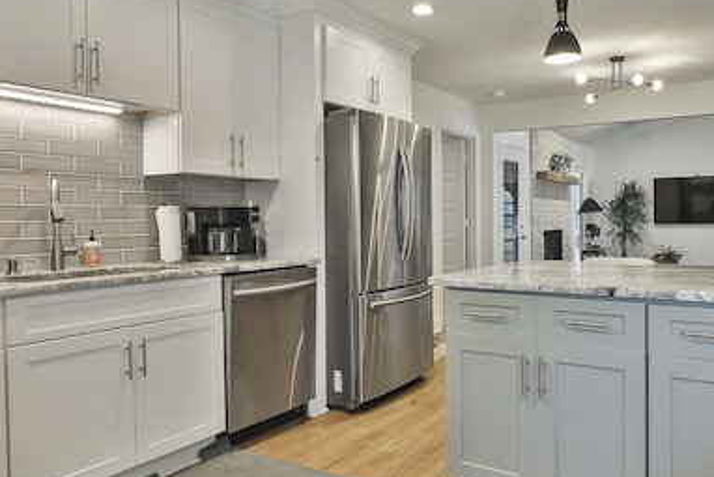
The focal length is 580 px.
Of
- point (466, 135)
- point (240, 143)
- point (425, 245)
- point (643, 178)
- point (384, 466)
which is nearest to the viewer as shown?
point (384, 466)

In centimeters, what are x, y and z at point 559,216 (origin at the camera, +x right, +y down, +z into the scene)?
(312, -34, 853)

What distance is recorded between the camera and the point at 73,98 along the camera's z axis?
278cm

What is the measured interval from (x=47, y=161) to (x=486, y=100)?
4.48 m

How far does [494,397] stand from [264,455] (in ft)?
4.30

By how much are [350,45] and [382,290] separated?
1550 mm

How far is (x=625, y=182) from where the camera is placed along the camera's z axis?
29.3 ft

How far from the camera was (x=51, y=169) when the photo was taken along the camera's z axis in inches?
115

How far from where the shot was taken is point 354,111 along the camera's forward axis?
11.1 ft

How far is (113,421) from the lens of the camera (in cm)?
254

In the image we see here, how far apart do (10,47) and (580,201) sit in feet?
27.7

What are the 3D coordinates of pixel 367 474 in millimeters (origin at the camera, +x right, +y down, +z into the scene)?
(61, 1072, 2682)

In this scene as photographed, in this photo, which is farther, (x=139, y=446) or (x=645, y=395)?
(x=139, y=446)

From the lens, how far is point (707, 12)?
3.39 m

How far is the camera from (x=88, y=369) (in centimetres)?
246

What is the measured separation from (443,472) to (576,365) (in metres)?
1.01

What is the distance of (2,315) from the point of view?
87.7 inches

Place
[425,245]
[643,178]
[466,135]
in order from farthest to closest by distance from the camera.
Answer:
1. [643,178]
2. [466,135]
3. [425,245]

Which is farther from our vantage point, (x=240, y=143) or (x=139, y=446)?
(x=240, y=143)

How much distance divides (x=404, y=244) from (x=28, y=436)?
85.6 inches

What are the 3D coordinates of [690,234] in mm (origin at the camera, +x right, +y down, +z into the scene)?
(5094, -54, 8237)

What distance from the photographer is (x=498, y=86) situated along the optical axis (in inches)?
218

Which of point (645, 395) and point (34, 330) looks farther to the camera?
point (34, 330)
